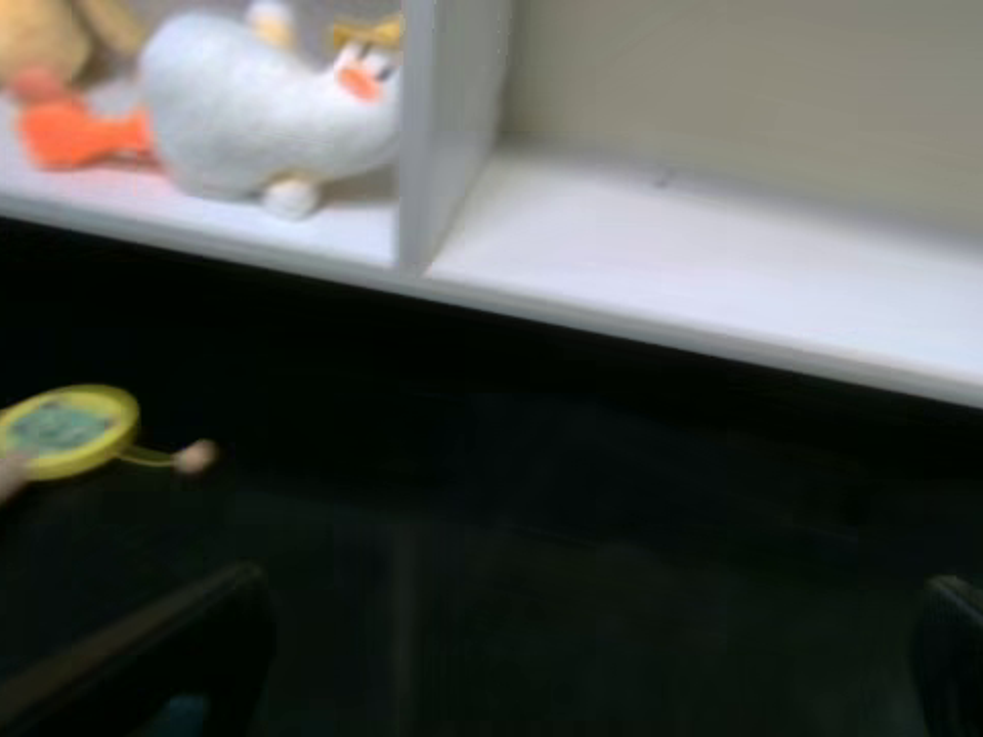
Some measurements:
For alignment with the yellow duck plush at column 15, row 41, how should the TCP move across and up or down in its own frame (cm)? The sideways and vertical offset from the gripper's axis to the yellow duck plush at column 15, row 41 is 25.5 centimetres to the left and 6.4 centimetres up.
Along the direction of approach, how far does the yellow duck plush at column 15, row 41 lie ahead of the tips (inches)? Close to 9.6 inches.
